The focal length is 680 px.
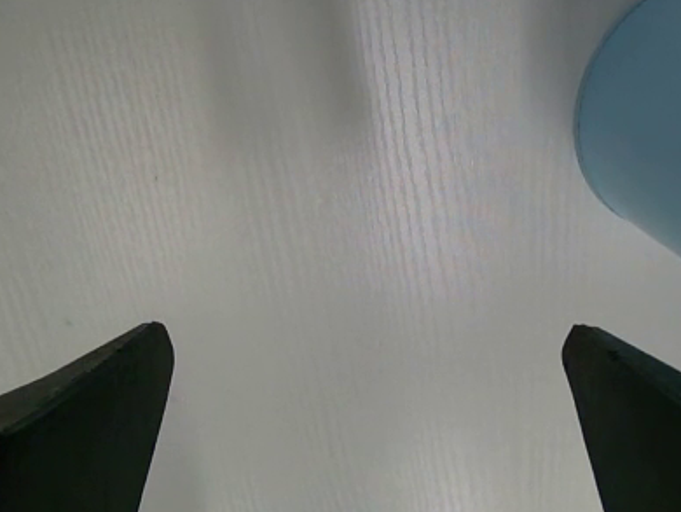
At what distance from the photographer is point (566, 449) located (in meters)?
0.335

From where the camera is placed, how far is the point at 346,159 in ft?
0.861

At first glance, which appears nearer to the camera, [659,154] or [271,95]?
[659,154]

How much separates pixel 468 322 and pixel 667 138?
0.122 metres

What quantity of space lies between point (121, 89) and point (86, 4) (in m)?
0.030

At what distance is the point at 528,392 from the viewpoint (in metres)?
0.317

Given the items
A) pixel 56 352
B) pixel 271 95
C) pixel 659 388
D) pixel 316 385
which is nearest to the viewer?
pixel 659 388

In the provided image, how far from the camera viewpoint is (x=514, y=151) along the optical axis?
0.268m

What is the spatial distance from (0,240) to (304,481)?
16.9 cm

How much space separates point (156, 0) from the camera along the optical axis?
23.3 centimetres

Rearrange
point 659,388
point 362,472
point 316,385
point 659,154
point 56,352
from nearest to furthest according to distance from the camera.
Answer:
point 659,388, point 659,154, point 56,352, point 316,385, point 362,472

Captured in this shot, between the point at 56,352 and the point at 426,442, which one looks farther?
the point at 426,442

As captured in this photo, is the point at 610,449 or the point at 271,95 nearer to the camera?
the point at 610,449

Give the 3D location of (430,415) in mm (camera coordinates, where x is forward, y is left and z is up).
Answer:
(316, -42, -74)

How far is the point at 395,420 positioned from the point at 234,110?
0.517ft

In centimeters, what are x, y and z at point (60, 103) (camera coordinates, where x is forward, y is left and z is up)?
(24.3, 9.8, 5.3)

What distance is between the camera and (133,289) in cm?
27.4

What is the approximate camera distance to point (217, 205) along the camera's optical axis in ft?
0.866

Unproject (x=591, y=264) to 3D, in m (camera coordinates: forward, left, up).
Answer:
(0.293, -0.110, -0.004)

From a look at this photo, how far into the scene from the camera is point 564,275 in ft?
0.965

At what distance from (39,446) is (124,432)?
31mm

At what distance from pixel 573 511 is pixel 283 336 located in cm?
18.9

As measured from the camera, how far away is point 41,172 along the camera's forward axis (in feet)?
0.826
